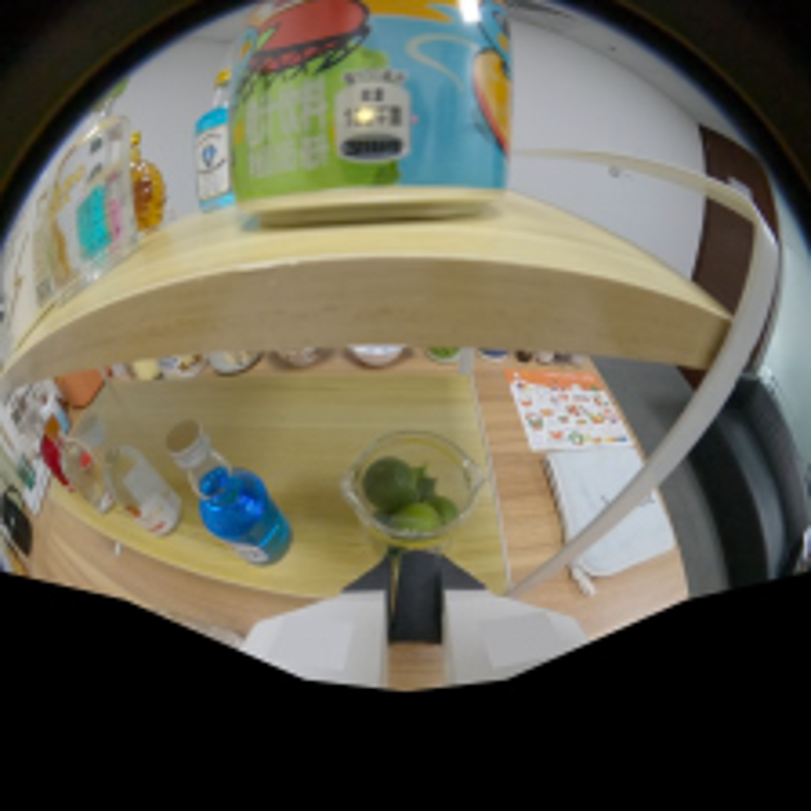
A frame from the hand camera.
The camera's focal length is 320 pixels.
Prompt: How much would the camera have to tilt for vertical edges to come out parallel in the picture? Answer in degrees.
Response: Approx. 44°.

